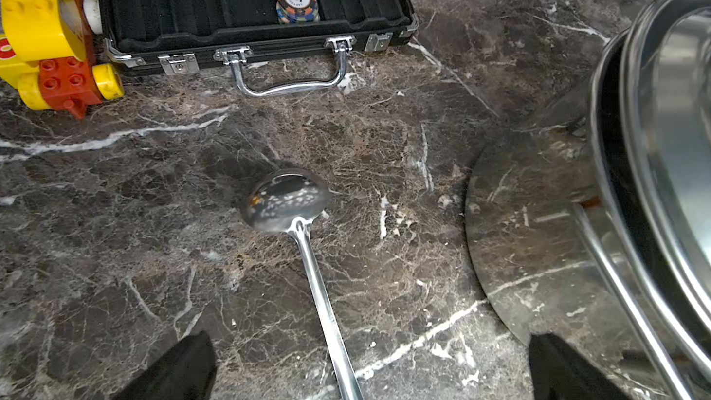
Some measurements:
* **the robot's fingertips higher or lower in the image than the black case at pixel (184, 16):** lower
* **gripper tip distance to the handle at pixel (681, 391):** 15.0 cm
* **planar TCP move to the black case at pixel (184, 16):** left by 17.7 cm / up by 6.4 cm
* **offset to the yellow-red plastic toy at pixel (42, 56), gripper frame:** left by 23.4 cm / up by 4.6 cm / forward by 17.8 cm
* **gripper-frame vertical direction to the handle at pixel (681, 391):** down
